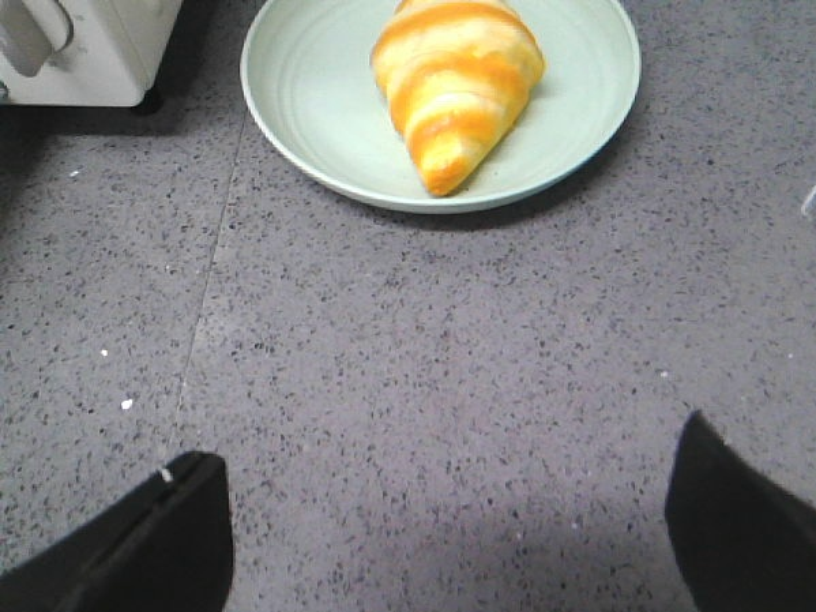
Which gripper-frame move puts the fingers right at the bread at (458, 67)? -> right by 0.7 centimeters / up by 6.7 centimeters / forward by 22.6 centimeters
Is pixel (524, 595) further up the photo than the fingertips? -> no
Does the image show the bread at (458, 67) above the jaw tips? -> yes
